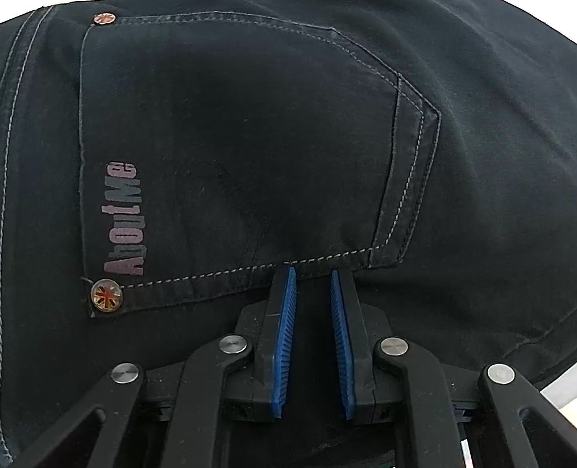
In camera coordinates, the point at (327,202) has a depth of 11 centimeters.
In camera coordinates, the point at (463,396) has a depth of 6 centimeters.
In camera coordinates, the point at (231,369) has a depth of 6 centimeters.
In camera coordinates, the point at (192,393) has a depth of 6 centimeters.
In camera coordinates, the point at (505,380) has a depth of 5 centimeters.
